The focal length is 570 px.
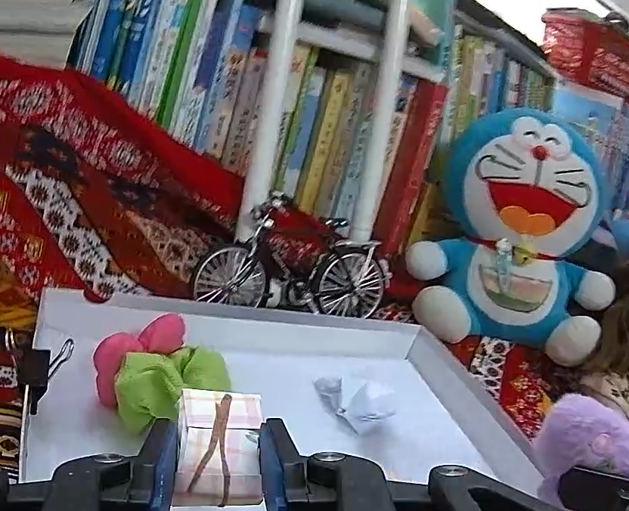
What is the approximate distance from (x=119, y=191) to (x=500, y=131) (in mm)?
358

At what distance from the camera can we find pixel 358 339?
440 mm

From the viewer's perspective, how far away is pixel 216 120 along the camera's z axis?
19.03 inches

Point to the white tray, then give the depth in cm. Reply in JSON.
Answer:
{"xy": [459, 380], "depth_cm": 40.9}

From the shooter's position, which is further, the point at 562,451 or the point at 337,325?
the point at 337,325

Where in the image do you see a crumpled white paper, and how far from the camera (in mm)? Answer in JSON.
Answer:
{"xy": [357, 399], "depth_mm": 353}

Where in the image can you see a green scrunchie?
[169, 384]

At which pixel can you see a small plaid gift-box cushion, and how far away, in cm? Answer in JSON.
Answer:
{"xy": [218, 448], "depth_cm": 12.7}

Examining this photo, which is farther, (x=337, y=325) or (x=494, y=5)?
(x=494, y=5)

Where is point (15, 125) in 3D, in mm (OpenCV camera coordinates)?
(-202, -94, 343)

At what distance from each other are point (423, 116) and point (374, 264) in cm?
17.2

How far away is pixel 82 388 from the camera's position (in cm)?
29.3

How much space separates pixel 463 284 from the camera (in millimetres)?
552

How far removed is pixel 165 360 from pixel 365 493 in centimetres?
20.0

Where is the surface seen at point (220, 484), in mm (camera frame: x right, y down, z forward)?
(-21, 53, 122)

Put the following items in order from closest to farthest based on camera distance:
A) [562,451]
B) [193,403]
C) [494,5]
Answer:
[193,403]
[562,451]
[494,5]

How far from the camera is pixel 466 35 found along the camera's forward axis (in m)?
0.604

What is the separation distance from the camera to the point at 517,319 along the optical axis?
0.536 metres

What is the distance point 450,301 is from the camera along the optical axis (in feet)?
1.741

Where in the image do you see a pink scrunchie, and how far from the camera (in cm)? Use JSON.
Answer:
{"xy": [143, 342], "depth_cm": 29.5}

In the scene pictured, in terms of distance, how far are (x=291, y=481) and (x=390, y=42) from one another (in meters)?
0.464

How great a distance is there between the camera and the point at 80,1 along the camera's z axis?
34.9cm
